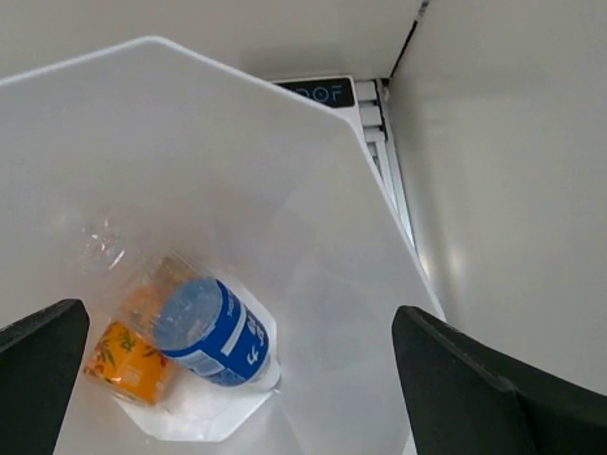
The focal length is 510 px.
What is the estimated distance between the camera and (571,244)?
348 millimetres

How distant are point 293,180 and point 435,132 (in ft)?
0.918

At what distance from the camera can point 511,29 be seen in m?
0.372

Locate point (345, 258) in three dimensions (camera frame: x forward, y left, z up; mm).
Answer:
(254, -20, -16)

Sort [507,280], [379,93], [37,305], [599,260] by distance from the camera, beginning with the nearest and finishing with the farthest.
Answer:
[37,305] → [599,260] → [507,280] → [379,93]

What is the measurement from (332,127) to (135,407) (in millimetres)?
330

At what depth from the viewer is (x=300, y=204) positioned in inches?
10.98

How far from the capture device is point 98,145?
248mm

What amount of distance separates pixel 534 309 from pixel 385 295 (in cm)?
22.4

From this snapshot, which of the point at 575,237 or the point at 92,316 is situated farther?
the point at 92,316

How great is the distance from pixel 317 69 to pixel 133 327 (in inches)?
12.58

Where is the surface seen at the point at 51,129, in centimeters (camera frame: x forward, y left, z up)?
(22.2, 11.3, 4.4)

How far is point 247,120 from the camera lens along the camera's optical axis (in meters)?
0.233

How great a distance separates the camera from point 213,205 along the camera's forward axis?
336 mm

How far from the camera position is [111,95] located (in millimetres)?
221

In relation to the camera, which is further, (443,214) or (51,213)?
(443,214)

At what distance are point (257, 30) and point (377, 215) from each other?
1.020ft

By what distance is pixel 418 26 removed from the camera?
498 millimetres

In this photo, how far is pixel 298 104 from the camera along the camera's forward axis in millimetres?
209

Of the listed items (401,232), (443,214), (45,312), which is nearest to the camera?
(45,312)

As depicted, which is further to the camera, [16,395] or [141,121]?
[141,121]

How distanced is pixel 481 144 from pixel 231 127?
0.852 feet

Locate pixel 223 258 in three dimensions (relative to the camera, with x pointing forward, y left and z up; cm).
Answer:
(43.1, 6.8, -2.7)
